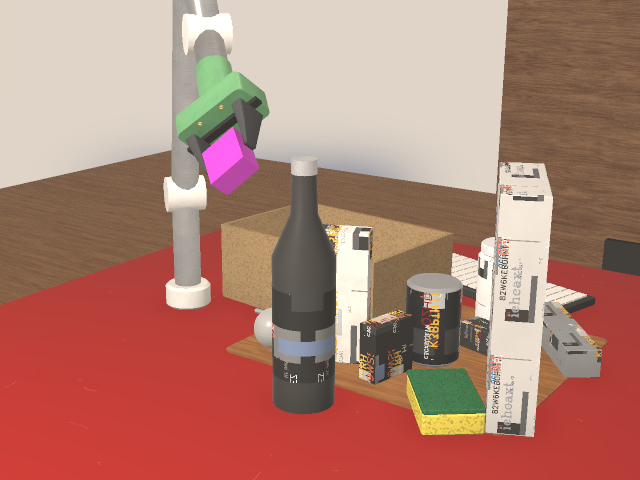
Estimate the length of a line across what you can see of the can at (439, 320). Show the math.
True size ≈ 6.1 cm
Opposite edges: (414, 320), (460, 320)
Apparent size = 460 - 414 = 46 px
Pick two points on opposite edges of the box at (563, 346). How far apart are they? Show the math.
True size ≈ 5.7 cm
Opposite edges: (551, 358), (582, 330)
Apparent size = √((582 - 551)² + (358 - 330)²) = 42 px
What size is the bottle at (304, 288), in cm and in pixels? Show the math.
True size ≈ 30.5 cm
Opposite edges: (304, 156), (304, 413)
Apparent size = 413 - 156 = 257 px
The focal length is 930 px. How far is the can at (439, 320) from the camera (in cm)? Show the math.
Depth = focal length · true size / apparent size = 930 · 6.1 / 46 = 123.3 cm
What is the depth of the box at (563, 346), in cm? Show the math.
Depth = focal length · true size / apparent size = 930 · 5.7 / 42 = 126.2 cm
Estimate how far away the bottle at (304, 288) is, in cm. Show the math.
Depth = focal length · true size / apparent size = 930 · 30.5 / 257 = 110.4 cm
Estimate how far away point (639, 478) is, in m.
0.977
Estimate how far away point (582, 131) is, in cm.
396.4
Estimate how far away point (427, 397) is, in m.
1.080
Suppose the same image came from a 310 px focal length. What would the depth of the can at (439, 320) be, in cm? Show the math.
Depth = focal length · true size / apparent size = 310 · 6.1 / 46 = 41.1 cm
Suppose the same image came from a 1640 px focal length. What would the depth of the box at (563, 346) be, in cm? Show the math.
Depth = focal length · true size / apparent size = 1640 · 5.7 / 42 = 222.6 cm
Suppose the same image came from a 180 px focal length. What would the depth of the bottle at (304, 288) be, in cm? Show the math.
Depth = focal length · true size / apparent size = 180 · 30.5 / 257 = 21.4 cm
